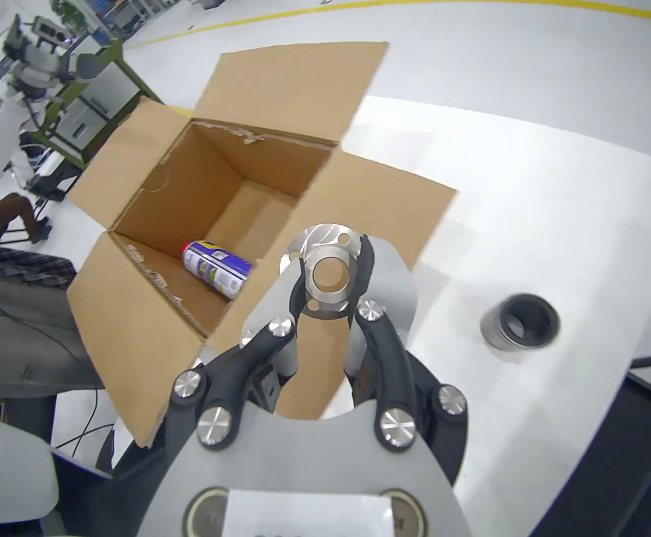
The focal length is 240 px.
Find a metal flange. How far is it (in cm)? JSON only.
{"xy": [325, 240], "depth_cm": 13.1}
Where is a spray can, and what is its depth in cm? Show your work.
Position in the image: (216, 267)
Edges: (204, 281), (224, 249)
Size in the image = sqrt((224 - 204)**2 + (281 - 249)**2) = 38 px
True size ~ 5.8 cm
Distance = focal length * true size / size in the image = 240 * 5.8 / 38 = 36.6 cm
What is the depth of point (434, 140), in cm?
38.6
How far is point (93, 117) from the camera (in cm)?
142.4
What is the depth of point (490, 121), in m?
0.356
